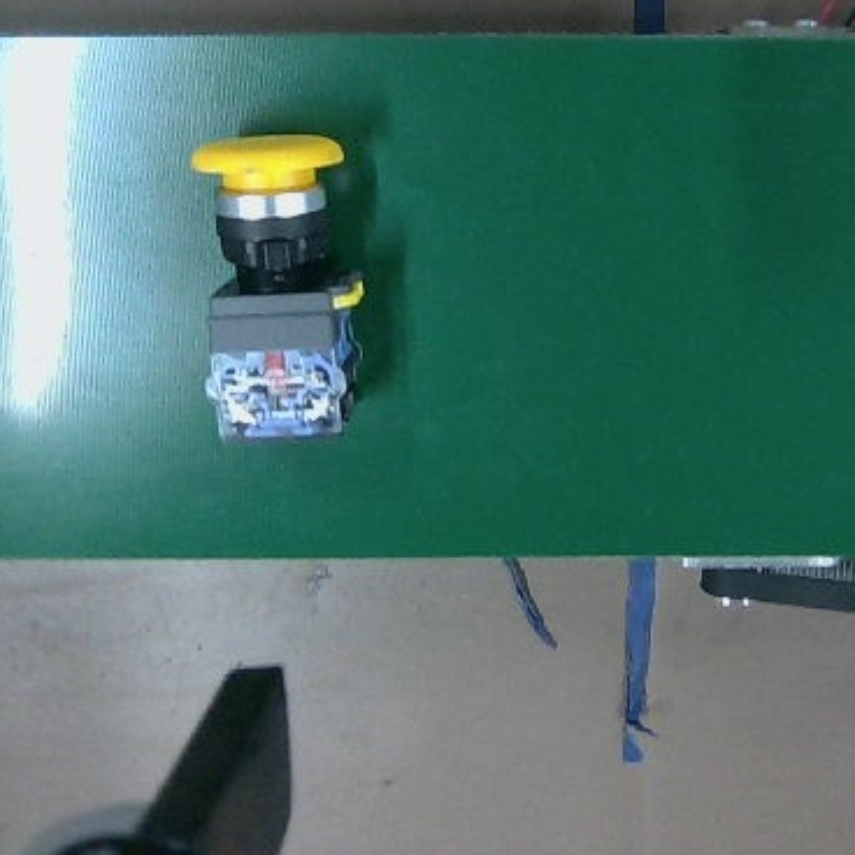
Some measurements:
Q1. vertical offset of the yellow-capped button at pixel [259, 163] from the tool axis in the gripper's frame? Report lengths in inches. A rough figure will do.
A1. The gripper should go 3 in up.

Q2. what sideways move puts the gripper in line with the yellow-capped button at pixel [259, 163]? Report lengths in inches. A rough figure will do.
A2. 3 in to the left, more or less.

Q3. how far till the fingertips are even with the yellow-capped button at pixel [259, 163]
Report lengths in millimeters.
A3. 124 mm forward.

